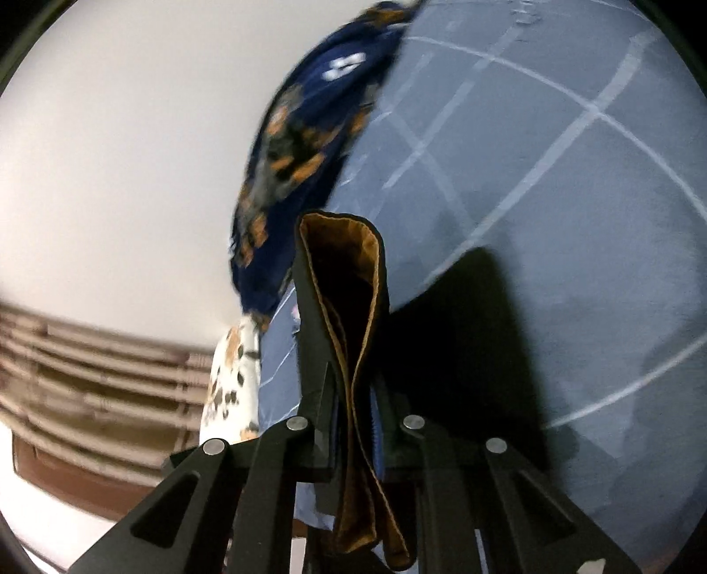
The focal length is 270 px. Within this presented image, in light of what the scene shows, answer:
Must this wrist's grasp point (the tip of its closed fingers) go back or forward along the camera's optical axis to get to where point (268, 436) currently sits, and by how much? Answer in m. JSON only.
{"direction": "back", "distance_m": 0.058}

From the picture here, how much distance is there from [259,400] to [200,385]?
0.580 metres

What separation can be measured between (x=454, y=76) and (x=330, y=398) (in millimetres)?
284

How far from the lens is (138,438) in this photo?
2.764 ft

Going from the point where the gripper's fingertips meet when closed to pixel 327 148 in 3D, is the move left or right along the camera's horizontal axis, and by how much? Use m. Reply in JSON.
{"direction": "left", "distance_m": 0.040}

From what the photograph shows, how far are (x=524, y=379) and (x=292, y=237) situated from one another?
45.7cm

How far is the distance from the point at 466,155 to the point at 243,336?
88.6 centimetres

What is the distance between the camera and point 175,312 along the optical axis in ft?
3.181

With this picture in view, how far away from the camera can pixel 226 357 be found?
3.141ft

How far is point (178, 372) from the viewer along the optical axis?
1079 mm

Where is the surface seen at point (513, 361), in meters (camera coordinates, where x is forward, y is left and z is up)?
(0.125, -0.086, -0.033)

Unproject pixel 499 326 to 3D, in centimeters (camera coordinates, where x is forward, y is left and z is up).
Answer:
(13.7, -8.3, -1.5)

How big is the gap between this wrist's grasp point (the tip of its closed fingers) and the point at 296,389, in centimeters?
37.8

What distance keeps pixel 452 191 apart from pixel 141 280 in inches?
41.38

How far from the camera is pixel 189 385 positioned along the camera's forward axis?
1084 mm

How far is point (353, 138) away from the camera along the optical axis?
373 mm

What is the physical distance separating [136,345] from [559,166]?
1.554m

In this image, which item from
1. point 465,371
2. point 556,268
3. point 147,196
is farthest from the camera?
point 147,196

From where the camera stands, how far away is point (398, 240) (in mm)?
242

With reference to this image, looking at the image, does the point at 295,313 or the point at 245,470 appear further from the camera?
the point at 295,313

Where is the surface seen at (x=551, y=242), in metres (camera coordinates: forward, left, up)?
(0.111, -0.103, 0.030)

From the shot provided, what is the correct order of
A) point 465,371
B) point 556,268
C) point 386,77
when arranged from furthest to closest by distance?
1. point 386,77
2. point 465,371
3. point 556,268

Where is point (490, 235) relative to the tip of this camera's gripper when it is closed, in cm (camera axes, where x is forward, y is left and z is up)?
(2.0, -8.5, 7.7)

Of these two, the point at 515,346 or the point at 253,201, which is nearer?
the point at 515,346

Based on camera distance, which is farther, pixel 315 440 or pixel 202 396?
pixel 202 396

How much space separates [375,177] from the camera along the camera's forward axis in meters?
0.302

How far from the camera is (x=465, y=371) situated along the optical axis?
15.4cm
